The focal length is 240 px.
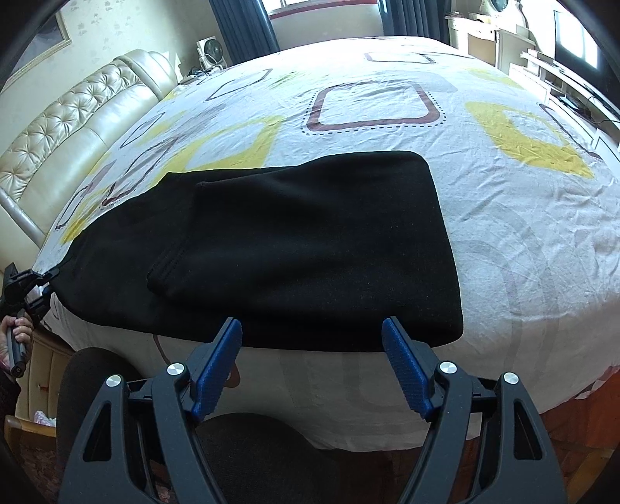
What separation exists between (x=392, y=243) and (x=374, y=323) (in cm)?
5.2

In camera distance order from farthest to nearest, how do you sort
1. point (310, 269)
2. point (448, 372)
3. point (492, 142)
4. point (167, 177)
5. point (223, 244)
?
point (167, 177)
point (492, 142)
point (223, 244)
point (310, 269)
point (448, 372)

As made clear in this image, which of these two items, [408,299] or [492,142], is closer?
[408,299]

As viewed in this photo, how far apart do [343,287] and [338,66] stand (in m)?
0.726

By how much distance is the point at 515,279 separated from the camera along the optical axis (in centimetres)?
12.5

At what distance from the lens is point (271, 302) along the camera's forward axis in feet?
0.458

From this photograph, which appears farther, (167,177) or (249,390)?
(167,177)

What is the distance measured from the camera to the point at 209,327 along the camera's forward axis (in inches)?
6.11

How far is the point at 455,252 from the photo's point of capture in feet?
0.500

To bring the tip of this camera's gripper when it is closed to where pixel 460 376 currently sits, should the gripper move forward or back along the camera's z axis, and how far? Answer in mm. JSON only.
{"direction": "back", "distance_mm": 66}

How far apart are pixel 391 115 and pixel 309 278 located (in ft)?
1.001

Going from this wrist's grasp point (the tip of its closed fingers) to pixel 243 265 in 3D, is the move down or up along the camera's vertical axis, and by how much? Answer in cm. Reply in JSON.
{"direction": "up", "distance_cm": 3.1}

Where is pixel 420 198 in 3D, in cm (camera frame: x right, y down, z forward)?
(7.7, -4.3, 15.4)

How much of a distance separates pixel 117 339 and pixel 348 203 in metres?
0.328

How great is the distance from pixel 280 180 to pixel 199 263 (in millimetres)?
95

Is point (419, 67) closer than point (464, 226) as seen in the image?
No

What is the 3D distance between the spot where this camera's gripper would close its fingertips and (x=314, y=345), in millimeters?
17

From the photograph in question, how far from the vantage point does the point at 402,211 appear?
6.02 inches

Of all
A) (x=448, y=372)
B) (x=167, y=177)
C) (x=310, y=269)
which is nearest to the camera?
(x=448, y=372)

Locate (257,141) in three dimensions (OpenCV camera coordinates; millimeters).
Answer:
(-86, -180, 331)

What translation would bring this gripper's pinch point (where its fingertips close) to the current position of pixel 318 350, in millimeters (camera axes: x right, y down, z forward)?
(3, 20, 7)

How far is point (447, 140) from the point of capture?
0.240 metres

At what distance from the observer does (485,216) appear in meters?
0.160

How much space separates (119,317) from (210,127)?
0.441 m

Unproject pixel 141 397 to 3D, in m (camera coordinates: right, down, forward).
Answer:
(-0.059, 0.048, 0.055)

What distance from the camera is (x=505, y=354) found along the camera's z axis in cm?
11.1

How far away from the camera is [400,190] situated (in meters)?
0.160
